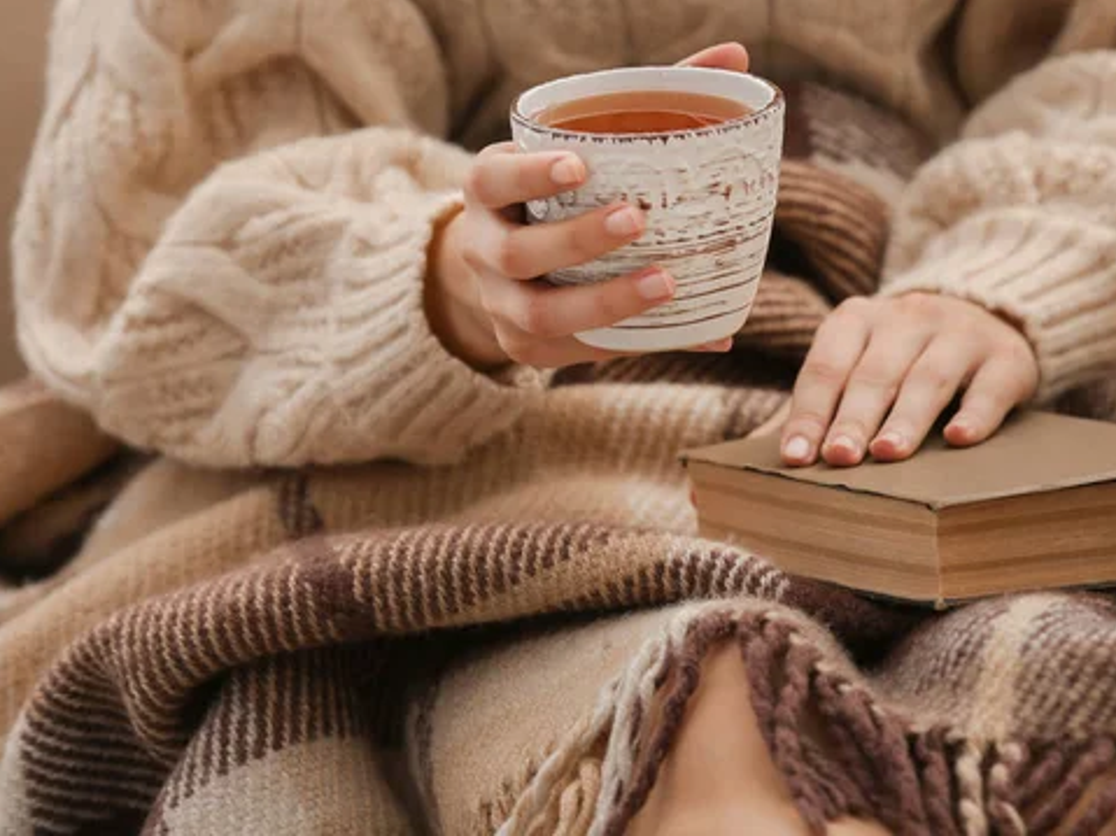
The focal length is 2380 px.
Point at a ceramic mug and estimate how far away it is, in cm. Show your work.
Pixel: (674, 199)
Opposite edges: (627, 68), (718, 338)
Span in pixels = √((718 − 627)² + (338 − 68)²) = 285 px
Real span ≈ 9.0 cm
Distance from the camera = focal length × real span / span in pixels = 2380 × 9.0 / 285 = 75.2 cm
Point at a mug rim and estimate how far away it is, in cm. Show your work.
Pixel: (646, 133)
Opposite edges: (509, 112), (783, 98)
Span in pixels = √((783 − 509)² + (112 − 98)²) = 274 px
Real span ≈ 8.8 cm
Distance from the camera = focal length × real span / span in pixels = 2380 × 8.8 / 274 = 76.4 cm
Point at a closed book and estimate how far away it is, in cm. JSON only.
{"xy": [982, 506], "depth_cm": 79.3}
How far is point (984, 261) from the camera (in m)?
1.010
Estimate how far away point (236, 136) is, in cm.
111.1
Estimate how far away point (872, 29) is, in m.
1.167
